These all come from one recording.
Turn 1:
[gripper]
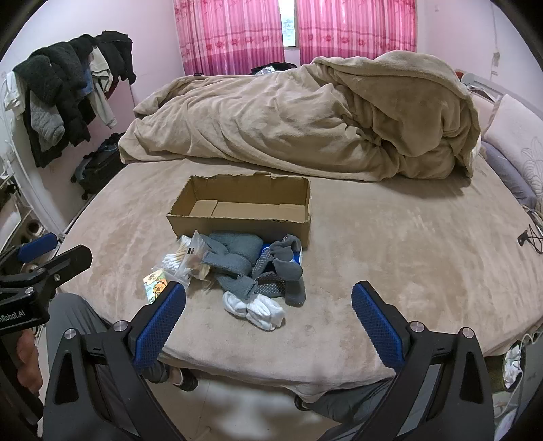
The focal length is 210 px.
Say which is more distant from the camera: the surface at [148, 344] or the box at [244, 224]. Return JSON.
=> {"estimate": "box at [244, 224]"}
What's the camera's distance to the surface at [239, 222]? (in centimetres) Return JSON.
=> {"estimate_cm": 32.8}
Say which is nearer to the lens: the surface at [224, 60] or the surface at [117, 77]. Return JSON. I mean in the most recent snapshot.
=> {"estimate": "surface at [117, 77]"}
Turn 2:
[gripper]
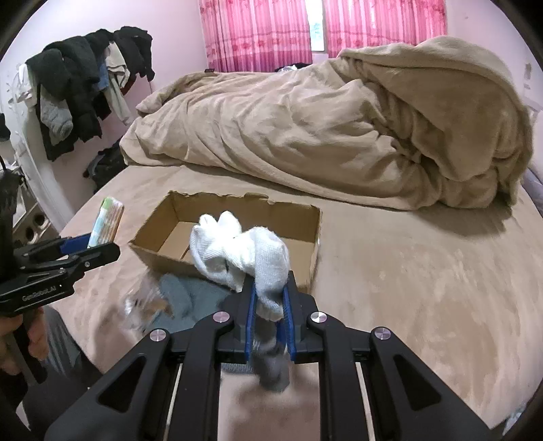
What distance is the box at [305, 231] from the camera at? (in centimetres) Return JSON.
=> {"estimate_cm": 30.1}
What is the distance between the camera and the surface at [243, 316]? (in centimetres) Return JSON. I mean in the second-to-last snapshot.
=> {"estimate_cm": 27.6}
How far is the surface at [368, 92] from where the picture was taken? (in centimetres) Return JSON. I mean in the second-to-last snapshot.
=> {"estimate_cm": 37.1}
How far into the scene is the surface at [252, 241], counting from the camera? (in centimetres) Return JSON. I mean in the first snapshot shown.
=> {"estimate_cm": 33.0}
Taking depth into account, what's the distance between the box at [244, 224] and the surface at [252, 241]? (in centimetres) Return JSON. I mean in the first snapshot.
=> {"estimate_cm": 3.0}
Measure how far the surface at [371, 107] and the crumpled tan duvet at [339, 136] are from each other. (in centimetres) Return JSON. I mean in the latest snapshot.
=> {"estimate_cm": 8.8}
